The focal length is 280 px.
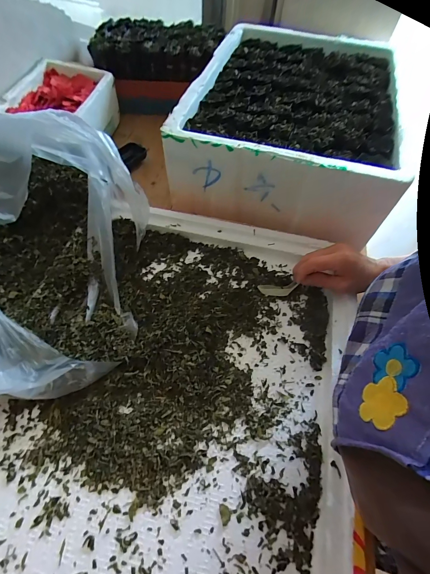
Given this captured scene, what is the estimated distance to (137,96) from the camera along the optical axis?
74.0 centimetres

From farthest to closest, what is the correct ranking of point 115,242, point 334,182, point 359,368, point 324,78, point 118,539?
point 324,78 → point 115,242 → point 334,182 → point 118,539 → point 359,368

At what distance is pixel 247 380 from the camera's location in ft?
1.244

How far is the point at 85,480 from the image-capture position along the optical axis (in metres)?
0.319

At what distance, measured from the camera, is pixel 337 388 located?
0.281 m

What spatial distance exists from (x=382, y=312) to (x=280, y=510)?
9.34 inches

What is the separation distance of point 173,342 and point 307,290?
0.740ft

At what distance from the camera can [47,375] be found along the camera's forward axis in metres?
0.325

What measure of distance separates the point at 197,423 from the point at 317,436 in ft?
0.482

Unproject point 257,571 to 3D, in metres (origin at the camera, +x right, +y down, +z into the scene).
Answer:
(0.042, 0.283, 0.283)

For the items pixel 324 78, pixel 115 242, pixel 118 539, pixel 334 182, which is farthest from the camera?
pixel 324 78

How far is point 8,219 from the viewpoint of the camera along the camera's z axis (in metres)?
0.360

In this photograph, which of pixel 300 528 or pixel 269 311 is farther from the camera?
pixel 269 311

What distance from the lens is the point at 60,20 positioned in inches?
28.99

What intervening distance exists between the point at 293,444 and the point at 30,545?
0.970ft

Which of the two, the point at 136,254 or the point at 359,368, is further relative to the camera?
the point at 136,254

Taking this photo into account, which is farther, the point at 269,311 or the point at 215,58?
the point at 215,58

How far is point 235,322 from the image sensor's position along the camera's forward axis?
0.419 metres

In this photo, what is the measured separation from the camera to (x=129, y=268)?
17.74 inches

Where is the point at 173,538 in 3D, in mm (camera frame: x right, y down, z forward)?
(-43, 261, 295)

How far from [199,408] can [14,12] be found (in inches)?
33.25

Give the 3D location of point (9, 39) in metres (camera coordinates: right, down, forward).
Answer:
(-0.392, -0.471, 0.542)

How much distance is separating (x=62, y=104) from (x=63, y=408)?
57.7 centimetres
